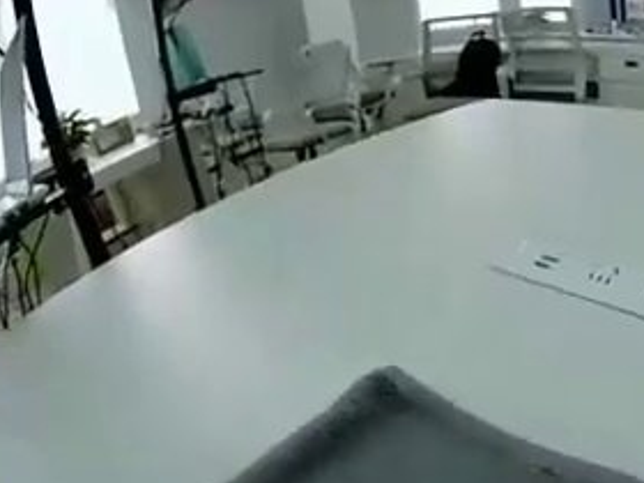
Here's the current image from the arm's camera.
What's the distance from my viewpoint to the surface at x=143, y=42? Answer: Along the camera's viewing axis, the surface at x=143, y=42 is 426.0 centimetres out.
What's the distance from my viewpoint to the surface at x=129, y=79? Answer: Along the camera's viewing axis, the surface at x=129, y=79 is 425.9 centimetres out.
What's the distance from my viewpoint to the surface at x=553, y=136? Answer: Along the camera's viewing axis, the surface at x=553, y=136 is 61.3 centimetres out.
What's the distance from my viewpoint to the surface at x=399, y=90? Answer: Along the camera's viewing axis, the surface at x=399, y=90 is 334.4 centimetres out.
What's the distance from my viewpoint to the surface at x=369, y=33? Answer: Along the camera's viewing axis, the surface at x=369, y=33 is 401.7 centimetres out.
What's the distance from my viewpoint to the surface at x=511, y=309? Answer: Along the camera's viewing axis, the surface at x=511, y=309 is 27.5 centimetres out.
